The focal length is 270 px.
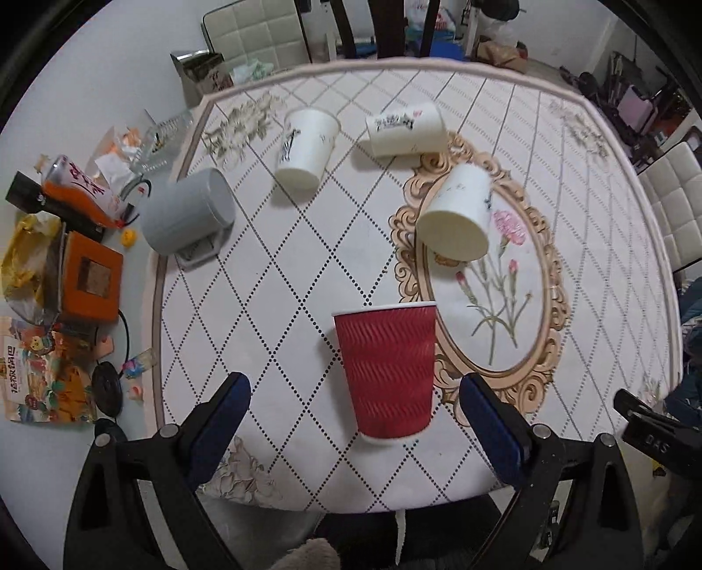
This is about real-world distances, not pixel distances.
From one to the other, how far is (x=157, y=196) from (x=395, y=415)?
0.341 meters

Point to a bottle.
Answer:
(81, 188)

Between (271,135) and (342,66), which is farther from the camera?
(342,66)

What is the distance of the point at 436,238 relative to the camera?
257 mm

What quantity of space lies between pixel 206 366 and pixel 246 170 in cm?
26.8

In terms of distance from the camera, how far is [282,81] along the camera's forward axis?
379 mm

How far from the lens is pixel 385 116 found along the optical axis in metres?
0.261

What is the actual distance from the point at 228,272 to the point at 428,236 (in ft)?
0.759

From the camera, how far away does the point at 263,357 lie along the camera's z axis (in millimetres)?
273

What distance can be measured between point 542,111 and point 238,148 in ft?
1.819

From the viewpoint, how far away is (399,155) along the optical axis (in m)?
0.313

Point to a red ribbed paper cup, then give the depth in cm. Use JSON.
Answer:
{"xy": [388, 371], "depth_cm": 18.9}

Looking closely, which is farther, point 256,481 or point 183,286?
point 183,286

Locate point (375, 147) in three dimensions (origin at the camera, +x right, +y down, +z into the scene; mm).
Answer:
(27, -178, 284)

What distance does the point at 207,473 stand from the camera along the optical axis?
0.215 ft

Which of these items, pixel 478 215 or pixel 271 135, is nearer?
pixel 478 215

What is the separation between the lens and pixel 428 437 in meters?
0.240

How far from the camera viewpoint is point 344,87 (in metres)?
0.357

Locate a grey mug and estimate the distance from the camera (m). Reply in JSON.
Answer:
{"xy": [189, 210], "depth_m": 0.245}

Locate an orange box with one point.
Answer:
[91, 276]

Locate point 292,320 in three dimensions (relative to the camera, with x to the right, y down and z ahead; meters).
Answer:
(-0.064, 0.025, 0.279)
